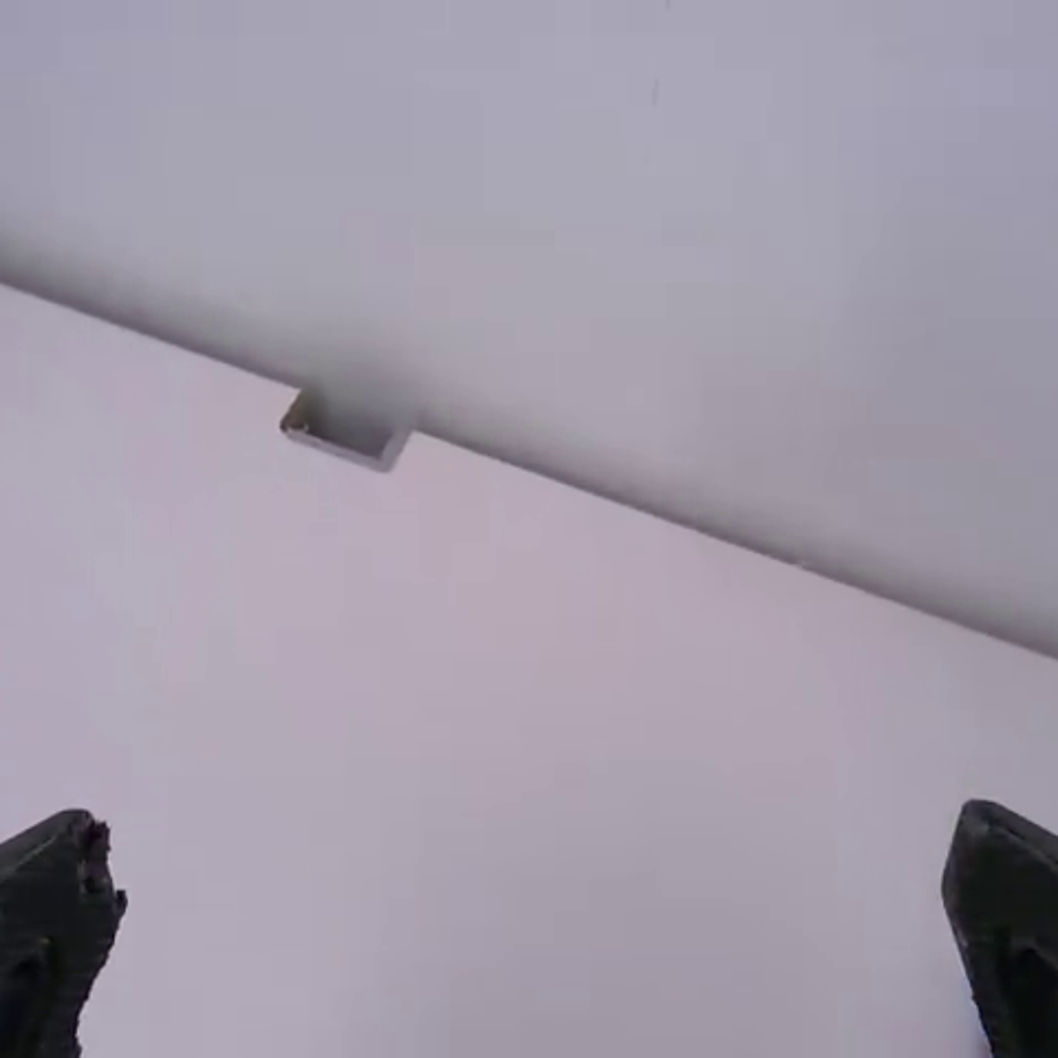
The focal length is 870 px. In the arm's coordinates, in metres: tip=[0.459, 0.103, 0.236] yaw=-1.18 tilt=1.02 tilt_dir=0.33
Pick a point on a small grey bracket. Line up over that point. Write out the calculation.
Small grey bracket: pixel (371, 441)
Where the gripper would land: (460, 1013)
Gap right in the image ≈ -0.059 m
Gap up in the image ≈ 0.283 m
Image right, in the arm's axes = (cos(yaw), sin(yaw)) = (cos(-1.18), sin(-1.18)) = (0.381, -0.925)
Image up, in the arm's axes = (-sin(yaw), cos(yaw)) = (0.925, 0.381)
Move = gap right × image right + gap up × image up = -0.059 × (0.381, -0.925) + 0.283 × (0.925, 0.381) = (0.239, 0.162) m
Target = tip + move = (0.459, 0.103) + (0.239, 0.162) = (0.698, 0.265) m
Length of the move = √(0.239² + 0.162²) = 0.289 m
Already lined up (within 0.02 m)? 0.289 ≥ 0.02, so no
